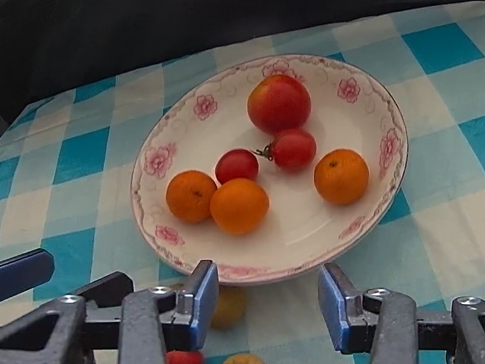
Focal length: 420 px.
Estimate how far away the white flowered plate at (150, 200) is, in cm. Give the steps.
Real span ≈ 17.9 cm
Edge pixels: (142, 235), (396, 103)
Span in pixels = √((396 - 142)² + (235 - 103)²) = 286 px
Distance from the camera = focal length · real span / span in pixels = 420 · 17.9 / 286 = 26.3 cm
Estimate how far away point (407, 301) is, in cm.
9.2
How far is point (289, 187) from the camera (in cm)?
27.3
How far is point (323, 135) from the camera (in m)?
0.289
